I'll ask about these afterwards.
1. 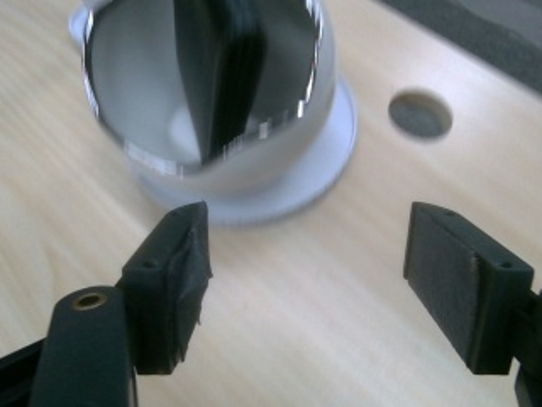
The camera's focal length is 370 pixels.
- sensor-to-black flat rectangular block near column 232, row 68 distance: 13.8 cm.
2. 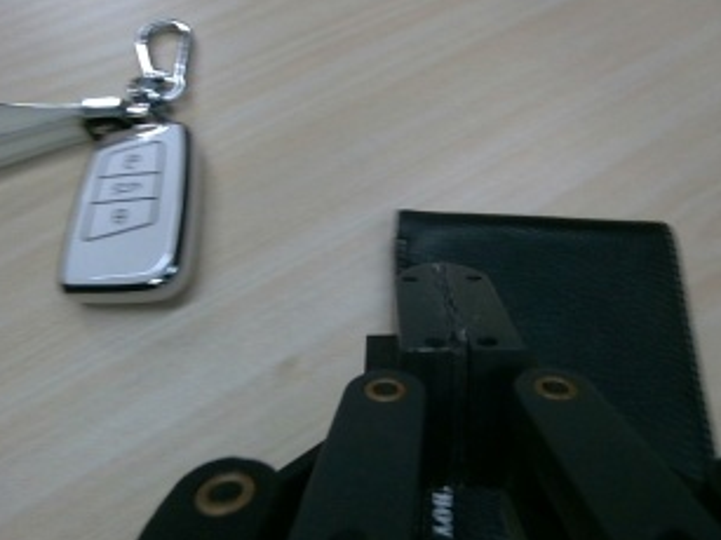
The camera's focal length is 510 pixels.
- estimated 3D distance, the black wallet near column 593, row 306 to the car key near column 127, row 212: 15.6 cm.
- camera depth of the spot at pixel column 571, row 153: 19.2 cm.
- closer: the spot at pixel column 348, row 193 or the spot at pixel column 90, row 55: The spot at pixel column 348, row 193.
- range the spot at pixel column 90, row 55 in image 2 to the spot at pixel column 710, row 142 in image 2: 25.7 cm.
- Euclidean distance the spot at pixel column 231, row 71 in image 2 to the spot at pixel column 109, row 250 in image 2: 9.1 cm.
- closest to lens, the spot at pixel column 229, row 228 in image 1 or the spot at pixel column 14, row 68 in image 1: The spot at pixel column 229, row 228 in image 1.
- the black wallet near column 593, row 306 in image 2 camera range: 16.1 cm.
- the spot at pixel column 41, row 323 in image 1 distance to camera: 20.5 cm.
